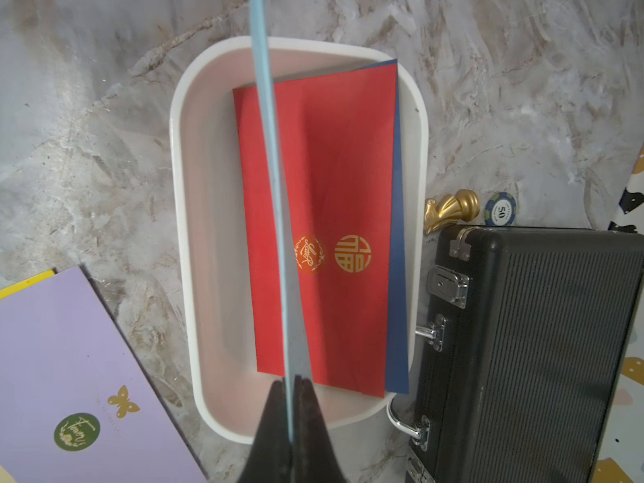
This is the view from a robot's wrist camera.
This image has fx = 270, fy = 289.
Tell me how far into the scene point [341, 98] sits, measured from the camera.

6.5 inches.

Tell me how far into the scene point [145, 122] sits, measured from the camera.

7.3 inches.

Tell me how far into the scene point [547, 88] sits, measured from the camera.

12.1 inches.

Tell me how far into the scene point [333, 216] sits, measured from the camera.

7.4 inches.

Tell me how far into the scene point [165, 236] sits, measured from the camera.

8.0 inches.

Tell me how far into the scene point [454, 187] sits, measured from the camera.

11.5 inches.

